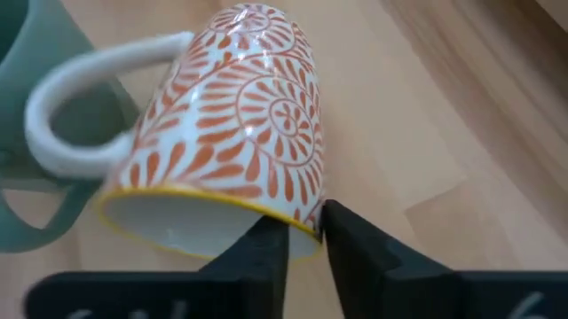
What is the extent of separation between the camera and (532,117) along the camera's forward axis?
0.186 meters

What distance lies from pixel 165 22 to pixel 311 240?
0.660 feet

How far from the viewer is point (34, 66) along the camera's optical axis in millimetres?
91

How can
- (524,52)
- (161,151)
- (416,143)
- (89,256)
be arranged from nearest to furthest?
(161,151) → (89,256) → (416,143) → (524,52)

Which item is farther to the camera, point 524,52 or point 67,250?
point 524,52

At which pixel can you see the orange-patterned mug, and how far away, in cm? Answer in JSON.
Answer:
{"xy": [240, 124], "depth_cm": 8.7}

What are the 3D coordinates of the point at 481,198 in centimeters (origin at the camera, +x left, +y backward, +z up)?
(-11.9, -16.9, -2.3)

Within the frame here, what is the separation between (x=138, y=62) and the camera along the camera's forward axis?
11.1 centimetres

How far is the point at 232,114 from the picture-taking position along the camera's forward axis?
0.289 ft

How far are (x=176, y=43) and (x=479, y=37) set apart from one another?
0.214 metres

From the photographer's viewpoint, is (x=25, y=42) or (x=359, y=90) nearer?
(x=25, y=42)

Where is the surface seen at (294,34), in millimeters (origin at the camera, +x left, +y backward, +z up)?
(-5, -119, 53)

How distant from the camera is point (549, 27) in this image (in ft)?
0.653

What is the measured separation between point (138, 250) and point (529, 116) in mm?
257

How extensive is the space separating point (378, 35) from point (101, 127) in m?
0.188

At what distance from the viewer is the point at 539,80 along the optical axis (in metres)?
0.195

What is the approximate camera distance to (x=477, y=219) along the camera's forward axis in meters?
0.165

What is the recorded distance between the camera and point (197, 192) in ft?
0.257
